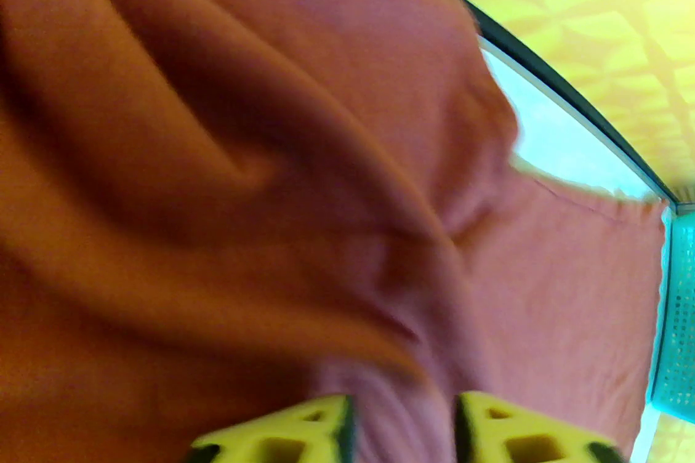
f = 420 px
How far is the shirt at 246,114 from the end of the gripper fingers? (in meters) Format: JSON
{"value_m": 0.070}
